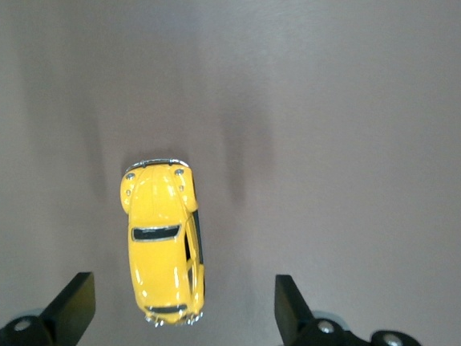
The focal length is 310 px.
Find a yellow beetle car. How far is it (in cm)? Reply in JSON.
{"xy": [159, 202], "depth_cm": 18.6}
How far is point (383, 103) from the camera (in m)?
0.196
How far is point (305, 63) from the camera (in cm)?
19.5
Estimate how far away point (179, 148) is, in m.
0.205
